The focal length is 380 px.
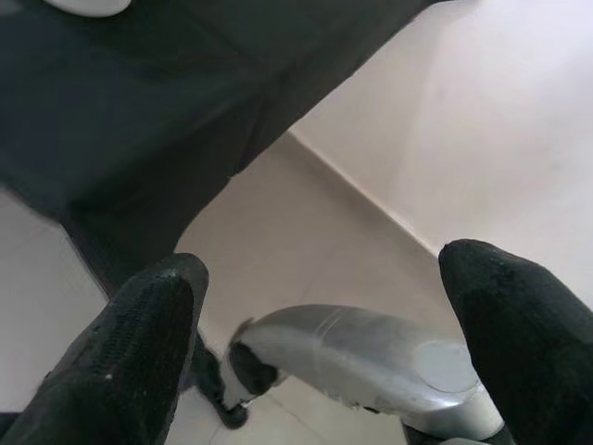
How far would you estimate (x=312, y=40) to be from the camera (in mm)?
268

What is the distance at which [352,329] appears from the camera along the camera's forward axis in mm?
371

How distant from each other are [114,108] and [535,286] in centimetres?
18.9

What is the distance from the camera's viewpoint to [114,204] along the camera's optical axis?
17.5cm

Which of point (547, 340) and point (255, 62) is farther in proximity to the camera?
point (255, 62)

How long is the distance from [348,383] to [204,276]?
298 mm

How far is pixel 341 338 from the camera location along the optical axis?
1.211ft

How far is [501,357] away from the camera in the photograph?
0.074m

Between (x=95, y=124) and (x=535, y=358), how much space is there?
0.628 ft

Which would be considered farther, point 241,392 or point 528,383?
point 241,392

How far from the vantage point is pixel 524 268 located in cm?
7.6

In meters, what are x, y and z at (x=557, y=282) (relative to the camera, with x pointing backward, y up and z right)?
(-0.073, -0.012, 0.051)

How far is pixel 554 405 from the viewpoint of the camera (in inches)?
2.41

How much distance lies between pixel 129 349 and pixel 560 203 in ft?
3.526

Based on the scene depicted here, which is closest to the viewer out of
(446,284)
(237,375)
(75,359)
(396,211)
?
(75,359)

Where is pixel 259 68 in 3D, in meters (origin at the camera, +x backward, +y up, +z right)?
(-0.235, 0.098, -0.024)

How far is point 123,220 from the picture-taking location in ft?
0.598

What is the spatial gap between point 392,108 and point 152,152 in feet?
2.899

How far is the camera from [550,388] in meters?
0.062

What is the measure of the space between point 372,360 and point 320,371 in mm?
76

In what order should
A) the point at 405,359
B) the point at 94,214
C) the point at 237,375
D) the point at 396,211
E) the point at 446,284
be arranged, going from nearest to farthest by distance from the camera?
the point at 446,284 → the point at 94,214 → the point at 405,359 → the point at 237,375 → the point at 396,211

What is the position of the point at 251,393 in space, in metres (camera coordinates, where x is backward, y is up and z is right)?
(-0.528, -0.241, -0.066)

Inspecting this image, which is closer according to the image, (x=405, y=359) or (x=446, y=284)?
(x=446, y=284)
